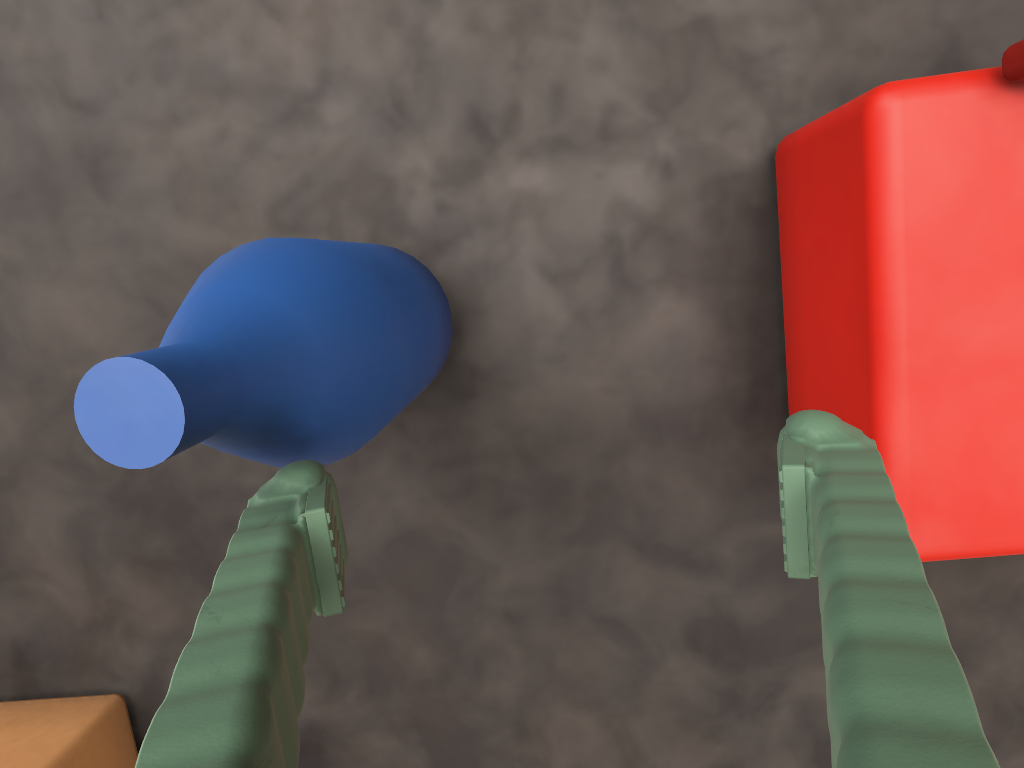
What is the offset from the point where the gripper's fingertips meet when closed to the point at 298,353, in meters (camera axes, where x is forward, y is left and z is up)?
(-0.014, 0.081, 0.046)

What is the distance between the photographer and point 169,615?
1.397 feet

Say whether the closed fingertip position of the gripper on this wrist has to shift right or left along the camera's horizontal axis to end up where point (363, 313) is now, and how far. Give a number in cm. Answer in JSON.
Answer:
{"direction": "left", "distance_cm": 6.7}

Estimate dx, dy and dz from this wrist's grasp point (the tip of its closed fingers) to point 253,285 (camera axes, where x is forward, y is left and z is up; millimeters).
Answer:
(-6, 98, 68)

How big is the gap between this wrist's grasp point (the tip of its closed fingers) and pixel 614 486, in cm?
16.8

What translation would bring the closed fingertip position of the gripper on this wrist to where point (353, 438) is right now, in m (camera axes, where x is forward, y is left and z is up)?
(0.028, 0.073, 0.016)

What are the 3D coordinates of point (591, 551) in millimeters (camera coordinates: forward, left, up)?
(399, -46, -96)

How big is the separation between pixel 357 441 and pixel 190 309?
7.7 cm

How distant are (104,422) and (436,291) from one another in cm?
20.7

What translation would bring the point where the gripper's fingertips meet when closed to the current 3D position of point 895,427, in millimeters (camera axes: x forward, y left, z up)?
(26, -128, 20)

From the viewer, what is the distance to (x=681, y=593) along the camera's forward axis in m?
0.399

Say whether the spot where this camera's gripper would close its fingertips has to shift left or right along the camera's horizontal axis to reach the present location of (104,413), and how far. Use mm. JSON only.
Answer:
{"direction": "left", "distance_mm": 113}

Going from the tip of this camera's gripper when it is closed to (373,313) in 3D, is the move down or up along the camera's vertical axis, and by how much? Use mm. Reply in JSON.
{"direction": "up", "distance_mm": 62}

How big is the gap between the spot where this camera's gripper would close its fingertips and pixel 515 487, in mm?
167

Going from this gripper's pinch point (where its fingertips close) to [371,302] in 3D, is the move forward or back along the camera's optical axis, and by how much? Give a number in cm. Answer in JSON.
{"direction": "forward", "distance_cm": 2.2}

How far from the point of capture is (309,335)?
0.729ft

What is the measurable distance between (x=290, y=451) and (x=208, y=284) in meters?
0.062

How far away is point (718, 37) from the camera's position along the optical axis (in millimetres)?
346

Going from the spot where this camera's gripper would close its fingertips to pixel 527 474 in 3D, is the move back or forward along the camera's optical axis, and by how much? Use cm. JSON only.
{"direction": "forward", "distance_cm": 16.3}

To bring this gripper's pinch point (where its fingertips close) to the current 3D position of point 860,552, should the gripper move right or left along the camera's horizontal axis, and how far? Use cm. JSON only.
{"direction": "right", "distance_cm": 5.3}
